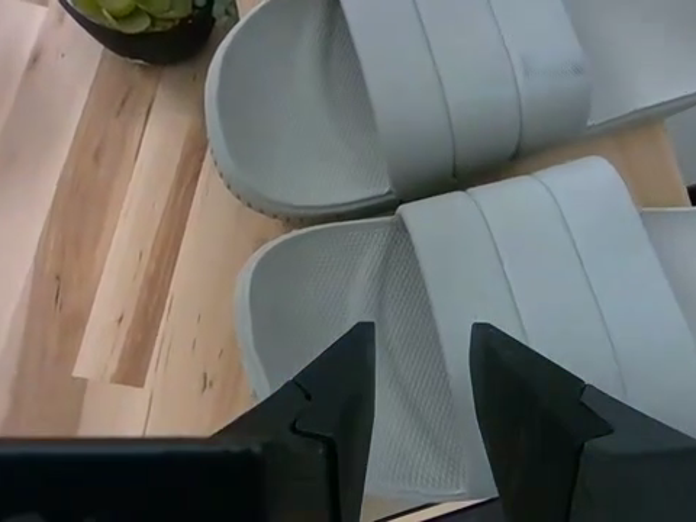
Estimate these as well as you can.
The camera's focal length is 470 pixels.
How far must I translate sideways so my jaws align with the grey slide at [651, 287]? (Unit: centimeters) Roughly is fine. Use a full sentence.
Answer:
The sideways correction needed to align the end effector with the grey slide at [651, 287] is 7 centimeters to the right.
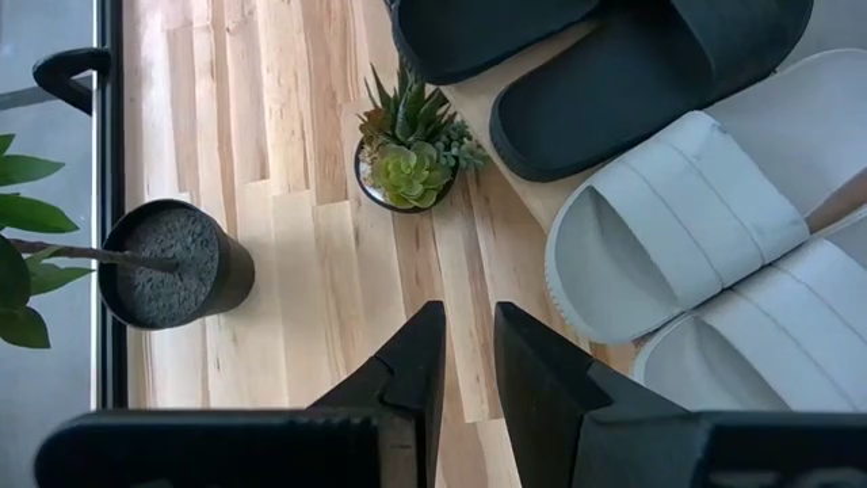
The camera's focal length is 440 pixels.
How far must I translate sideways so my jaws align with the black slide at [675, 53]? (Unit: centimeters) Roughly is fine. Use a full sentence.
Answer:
The sideways correction needed to align the end effector with the black slide at [675, 53] is 14 centimeters to the right.
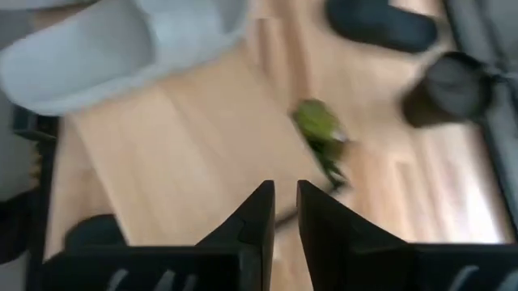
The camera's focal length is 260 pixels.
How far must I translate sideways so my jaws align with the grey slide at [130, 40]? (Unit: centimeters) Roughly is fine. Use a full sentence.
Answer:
The sideways correction needed to align the end effector with the grey slide at [130, 40] is 14 centimeters to the left.
